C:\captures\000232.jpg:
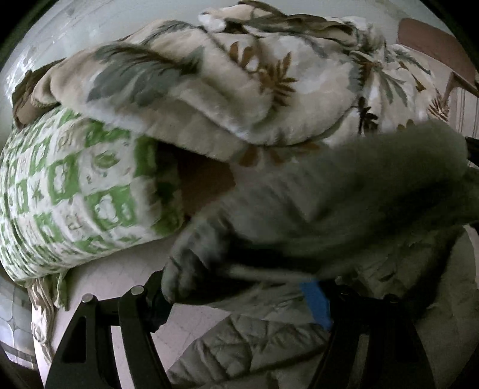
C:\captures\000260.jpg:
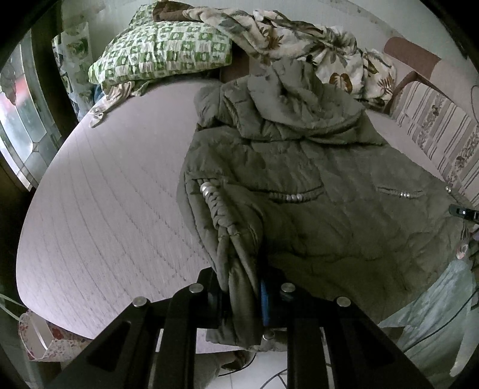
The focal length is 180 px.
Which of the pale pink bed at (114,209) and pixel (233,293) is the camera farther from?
The pale pink bed at (114,209).
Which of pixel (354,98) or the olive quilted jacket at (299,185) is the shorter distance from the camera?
The olive quilted jacket at (299,185).
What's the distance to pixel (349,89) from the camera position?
54.0cm.
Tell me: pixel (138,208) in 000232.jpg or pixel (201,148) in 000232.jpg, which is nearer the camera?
Pixel (138,208) in 000232.jpg.
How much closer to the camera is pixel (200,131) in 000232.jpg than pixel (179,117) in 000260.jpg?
23.6cm.
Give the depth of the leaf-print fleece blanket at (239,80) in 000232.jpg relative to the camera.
16.1cm.
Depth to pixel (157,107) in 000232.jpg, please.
12.7cm.
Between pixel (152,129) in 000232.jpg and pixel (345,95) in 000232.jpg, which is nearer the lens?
Pixel (152,129) in 000232.jpg.
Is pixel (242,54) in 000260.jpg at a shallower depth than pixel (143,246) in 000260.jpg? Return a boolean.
False
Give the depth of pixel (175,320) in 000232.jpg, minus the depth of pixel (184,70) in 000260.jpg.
-27.6cm.
